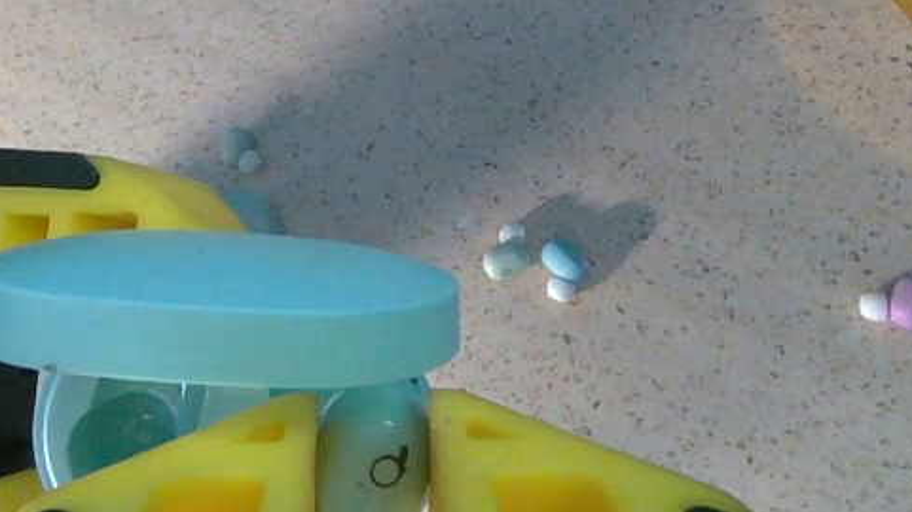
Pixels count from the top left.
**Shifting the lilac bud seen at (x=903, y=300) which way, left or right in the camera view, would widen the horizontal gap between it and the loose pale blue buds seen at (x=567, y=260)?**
right

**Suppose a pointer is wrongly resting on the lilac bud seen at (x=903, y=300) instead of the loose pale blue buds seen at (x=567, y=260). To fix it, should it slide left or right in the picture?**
left

